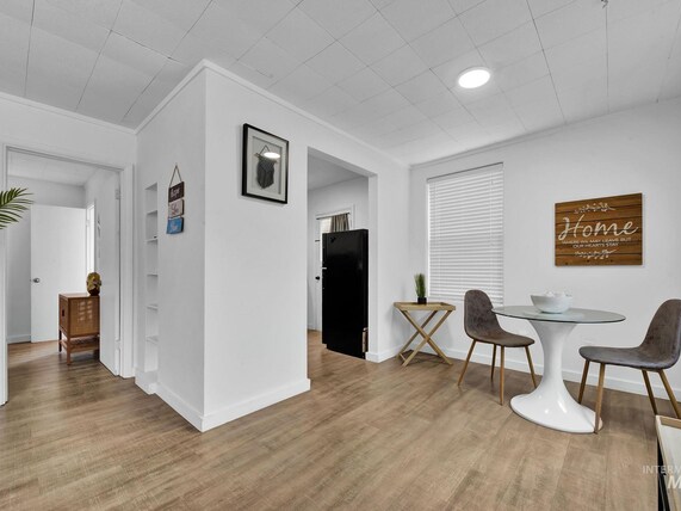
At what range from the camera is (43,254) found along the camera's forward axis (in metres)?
4.93

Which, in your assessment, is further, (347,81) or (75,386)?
(75,386)

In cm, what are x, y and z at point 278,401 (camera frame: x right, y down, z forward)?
(-52, 124, 276)

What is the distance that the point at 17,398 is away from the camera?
2.89 m

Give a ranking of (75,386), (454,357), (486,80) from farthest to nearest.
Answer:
(454,357), (75,386), (486,80)

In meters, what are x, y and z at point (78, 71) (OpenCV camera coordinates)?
(-1.90, -1.34, 2.42)

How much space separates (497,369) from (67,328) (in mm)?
5053

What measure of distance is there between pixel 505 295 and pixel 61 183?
275 inches

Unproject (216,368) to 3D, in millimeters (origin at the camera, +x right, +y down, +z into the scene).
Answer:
(-898, 821, 2385)

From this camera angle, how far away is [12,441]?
2.20m

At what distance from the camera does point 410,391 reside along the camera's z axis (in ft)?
9.85

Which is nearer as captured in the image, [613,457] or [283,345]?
[613,457]

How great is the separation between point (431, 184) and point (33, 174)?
5953 millimetres

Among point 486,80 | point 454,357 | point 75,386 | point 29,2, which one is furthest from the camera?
point 454,357

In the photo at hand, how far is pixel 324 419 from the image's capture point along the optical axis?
246cm

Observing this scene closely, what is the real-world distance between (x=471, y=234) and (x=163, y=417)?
145 inches

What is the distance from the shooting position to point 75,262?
17.1 ft

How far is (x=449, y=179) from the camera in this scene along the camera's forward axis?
14.0 feet

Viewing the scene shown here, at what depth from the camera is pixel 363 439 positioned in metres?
2.16

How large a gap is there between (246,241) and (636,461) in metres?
2.93

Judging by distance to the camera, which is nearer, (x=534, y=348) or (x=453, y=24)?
(x=453, y=24)

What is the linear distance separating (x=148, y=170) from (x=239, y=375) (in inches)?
84.6

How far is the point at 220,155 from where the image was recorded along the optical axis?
7.97ft
